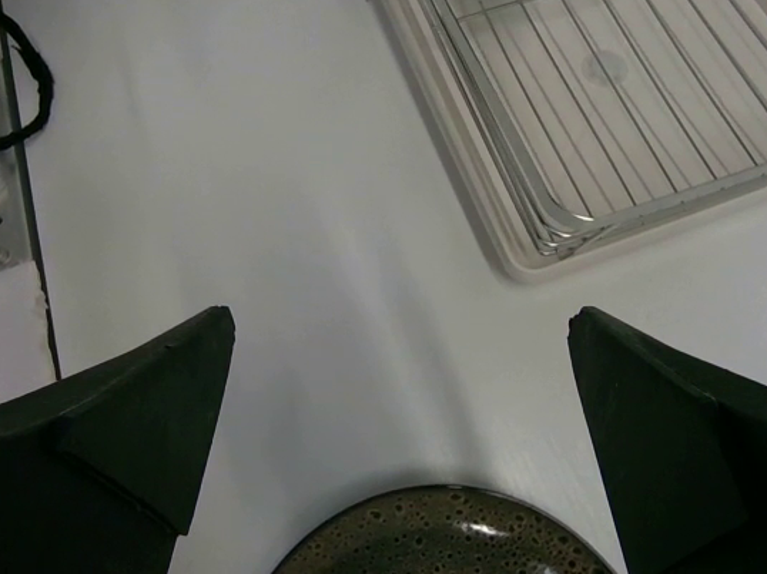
Estimate how far the rack at (615, 74) sits to the left or right of the gripper tips.
a. 16.7 centimeters to the right
b. 16.7 centimeters to the left
a
Approach-axis distance from fingertips to the rack at (615, 74), please.
a. 30.5 centimeters
b. 20.2 centimeters
c. 45.9 centimeters
d. 69.2 centimeters
a
